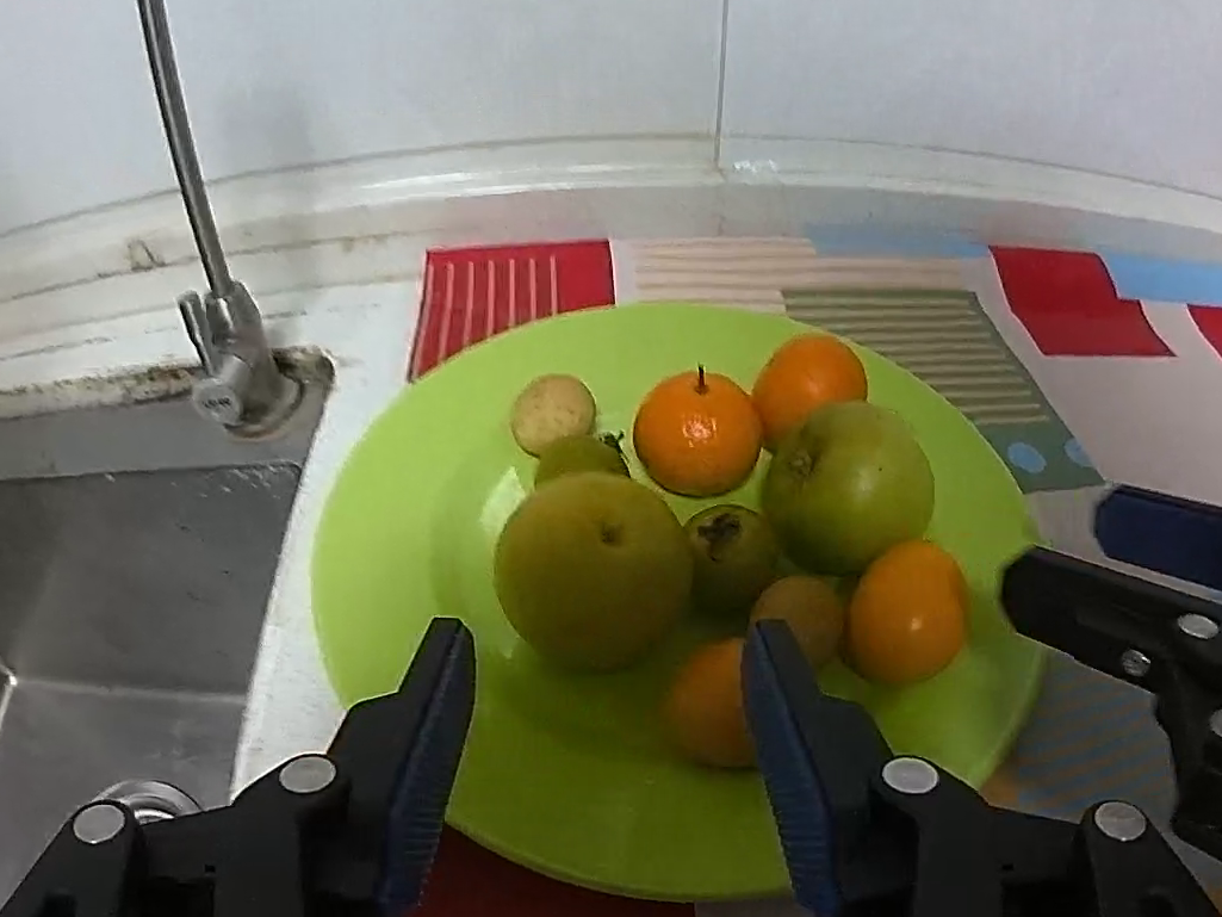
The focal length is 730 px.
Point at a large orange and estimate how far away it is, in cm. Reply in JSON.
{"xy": [699, 429], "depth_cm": 21.9}
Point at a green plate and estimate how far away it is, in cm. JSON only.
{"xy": [572, 785], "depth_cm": 15.8}
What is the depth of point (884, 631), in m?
0.165
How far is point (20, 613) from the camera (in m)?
0.337
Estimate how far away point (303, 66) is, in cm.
28.9
